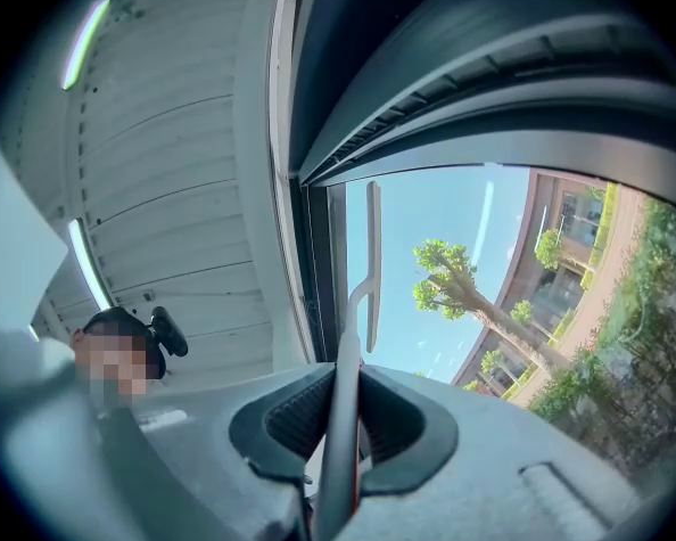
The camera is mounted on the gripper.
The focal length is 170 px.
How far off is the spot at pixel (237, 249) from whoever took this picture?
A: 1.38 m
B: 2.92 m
A
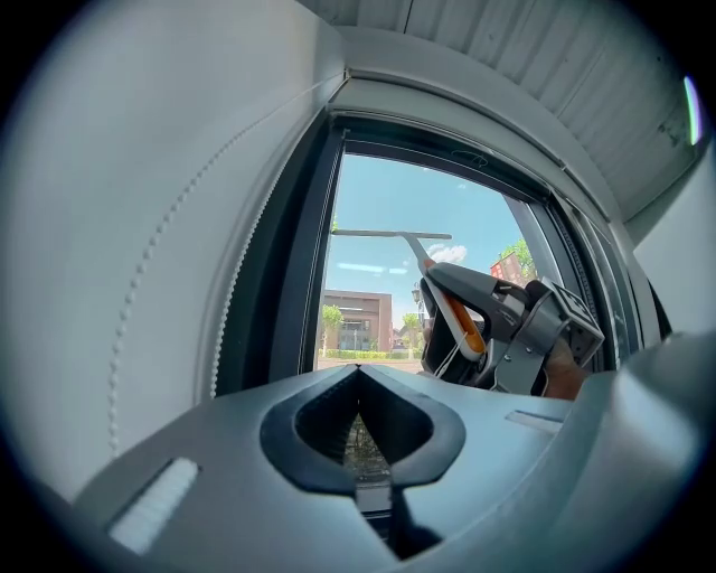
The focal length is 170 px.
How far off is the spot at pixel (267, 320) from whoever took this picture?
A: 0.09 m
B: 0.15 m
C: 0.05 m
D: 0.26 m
B
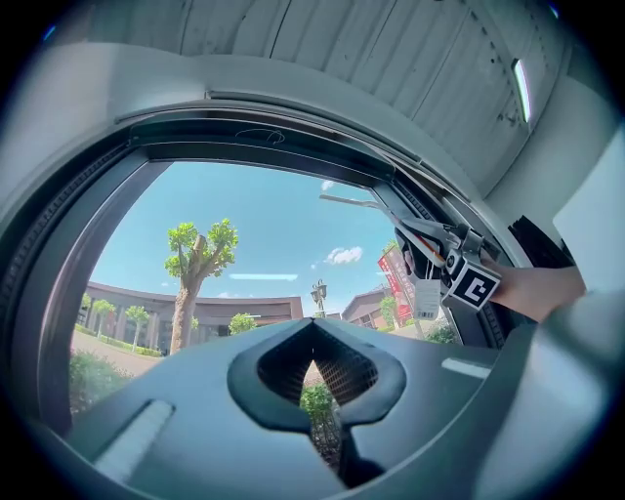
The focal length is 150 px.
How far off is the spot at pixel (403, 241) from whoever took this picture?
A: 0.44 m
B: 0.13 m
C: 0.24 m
C
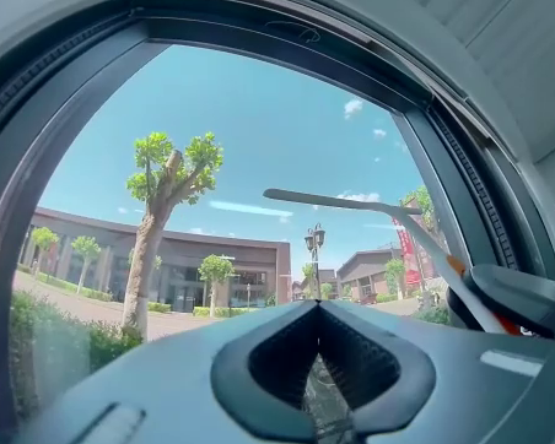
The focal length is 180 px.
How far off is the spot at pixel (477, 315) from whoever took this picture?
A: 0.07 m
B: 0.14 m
A
